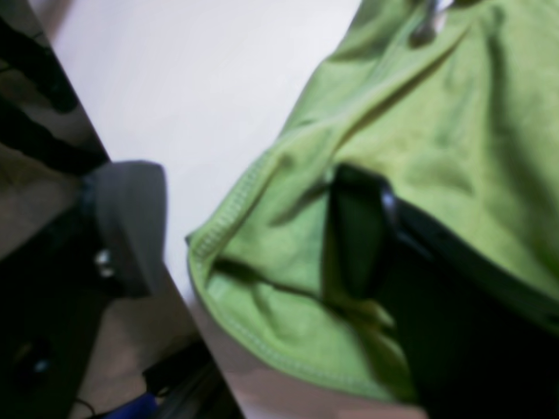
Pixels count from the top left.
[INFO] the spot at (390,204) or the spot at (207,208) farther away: The spot at (207,208)
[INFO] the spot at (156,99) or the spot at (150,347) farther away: The spot at (150,347)
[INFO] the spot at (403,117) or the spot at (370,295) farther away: The spot at (403,117)
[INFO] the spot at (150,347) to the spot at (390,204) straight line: 37.6 inches
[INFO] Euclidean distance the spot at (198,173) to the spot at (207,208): 0.8 inches
